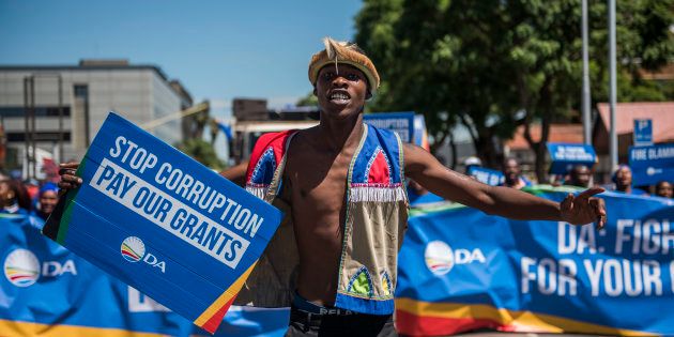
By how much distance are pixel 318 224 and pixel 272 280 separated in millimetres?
336

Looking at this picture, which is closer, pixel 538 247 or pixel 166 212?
pixel 166 212

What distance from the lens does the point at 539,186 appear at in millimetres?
7309

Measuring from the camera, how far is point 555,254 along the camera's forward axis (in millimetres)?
6980

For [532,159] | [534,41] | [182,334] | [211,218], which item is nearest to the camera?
[211,218]

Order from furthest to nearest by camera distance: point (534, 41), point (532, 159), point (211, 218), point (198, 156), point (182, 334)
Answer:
1. point (198, 156)
2. point (532, 159)
3. point (534, 41)
4. point (182, 334)
5. point (211, 218)

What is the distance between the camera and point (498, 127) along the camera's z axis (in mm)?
26797

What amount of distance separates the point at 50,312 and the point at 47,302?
0.31 feet

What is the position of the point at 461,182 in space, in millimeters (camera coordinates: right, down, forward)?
(502, 56, 3053)

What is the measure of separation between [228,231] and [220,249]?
0.24 ft

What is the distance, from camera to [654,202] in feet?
22.7

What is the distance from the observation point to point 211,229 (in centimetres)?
282

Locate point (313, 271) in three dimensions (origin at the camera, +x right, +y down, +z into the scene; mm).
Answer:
(-94, 420, 3098)

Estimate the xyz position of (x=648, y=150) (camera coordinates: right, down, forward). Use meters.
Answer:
(4.23, -0.25, 10.27)

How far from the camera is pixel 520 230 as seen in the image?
708cm

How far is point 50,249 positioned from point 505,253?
13.2 ft

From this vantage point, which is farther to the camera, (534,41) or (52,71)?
(52,71)

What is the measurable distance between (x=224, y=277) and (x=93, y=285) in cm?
395

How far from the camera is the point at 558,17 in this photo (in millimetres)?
20000

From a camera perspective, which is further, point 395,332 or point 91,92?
point 91,92

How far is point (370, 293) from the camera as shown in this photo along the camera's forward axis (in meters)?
2.99

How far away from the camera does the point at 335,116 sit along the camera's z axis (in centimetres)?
297

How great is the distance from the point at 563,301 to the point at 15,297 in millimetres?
4771
